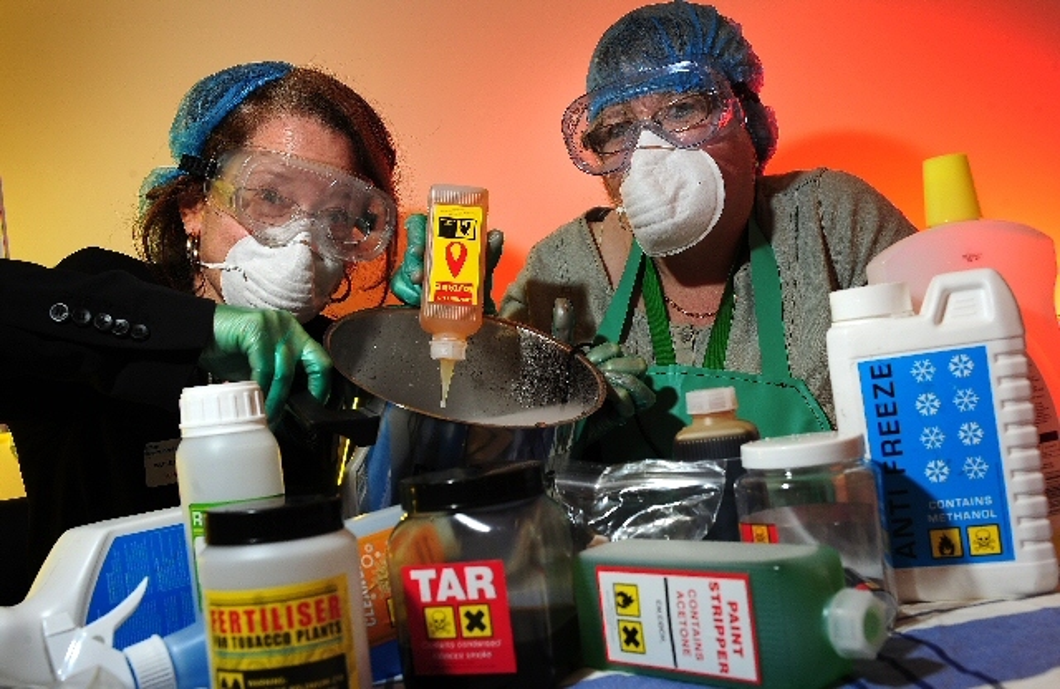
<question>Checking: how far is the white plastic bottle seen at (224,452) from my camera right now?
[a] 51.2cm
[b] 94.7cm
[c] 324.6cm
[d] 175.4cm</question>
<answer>b</answer>
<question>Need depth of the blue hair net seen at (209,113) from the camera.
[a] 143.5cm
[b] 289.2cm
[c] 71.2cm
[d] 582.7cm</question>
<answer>a</answer>
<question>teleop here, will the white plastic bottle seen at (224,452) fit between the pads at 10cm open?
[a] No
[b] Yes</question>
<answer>b</answer>
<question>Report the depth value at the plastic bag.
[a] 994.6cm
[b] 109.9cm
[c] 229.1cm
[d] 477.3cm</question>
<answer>b</answer>
